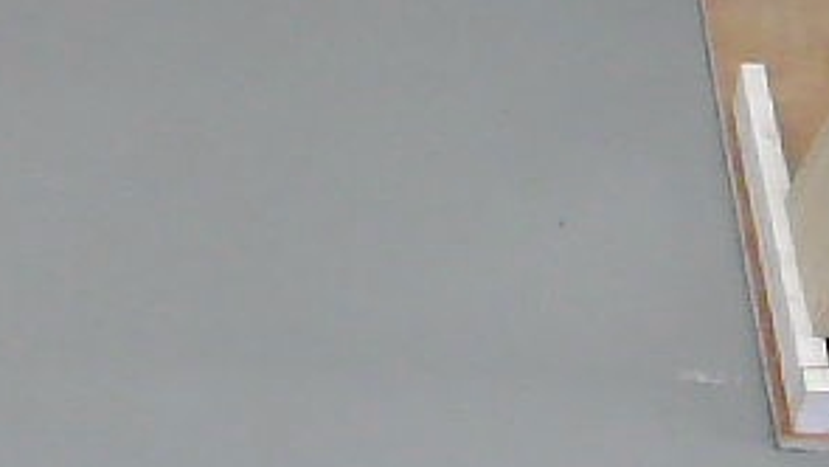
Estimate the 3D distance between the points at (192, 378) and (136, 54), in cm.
62.1
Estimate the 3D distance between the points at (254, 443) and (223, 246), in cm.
31.1
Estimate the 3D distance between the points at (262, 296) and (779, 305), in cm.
61.8
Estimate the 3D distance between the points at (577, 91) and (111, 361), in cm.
76.0
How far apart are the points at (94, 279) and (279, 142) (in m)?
0.342
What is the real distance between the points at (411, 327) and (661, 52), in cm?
63.1
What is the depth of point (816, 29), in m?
2.019
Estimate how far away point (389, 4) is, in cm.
207.8
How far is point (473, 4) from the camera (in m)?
2.076
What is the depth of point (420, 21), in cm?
206.0
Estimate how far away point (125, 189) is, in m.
1.827
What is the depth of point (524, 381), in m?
1.602
